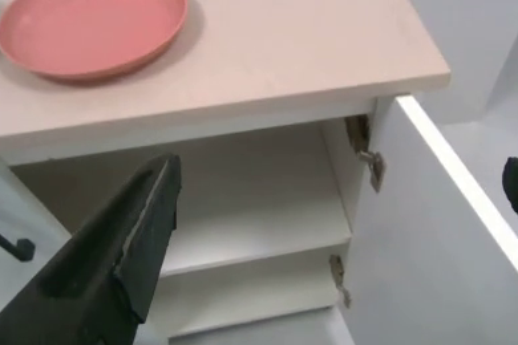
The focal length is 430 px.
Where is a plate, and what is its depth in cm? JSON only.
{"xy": [92, 23], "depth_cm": 41.7}
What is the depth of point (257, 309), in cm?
90.7
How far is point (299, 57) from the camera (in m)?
0.398
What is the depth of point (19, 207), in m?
0.422
